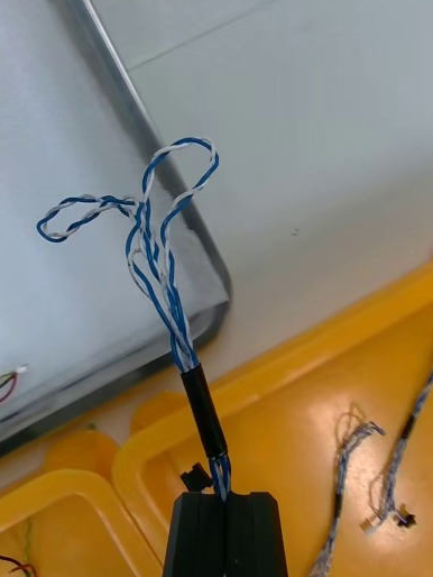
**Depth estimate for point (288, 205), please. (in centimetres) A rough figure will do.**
Maybe 30 cm.

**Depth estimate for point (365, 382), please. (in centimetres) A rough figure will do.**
Maybe 32 cm.

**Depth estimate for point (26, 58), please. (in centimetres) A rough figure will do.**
Maybe 26 cm.

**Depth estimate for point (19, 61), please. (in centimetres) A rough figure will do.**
Maybe 26 cm.

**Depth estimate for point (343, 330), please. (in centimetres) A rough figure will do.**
Maybe 24 cm.

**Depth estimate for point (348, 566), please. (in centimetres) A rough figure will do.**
Maybe 33 cm.

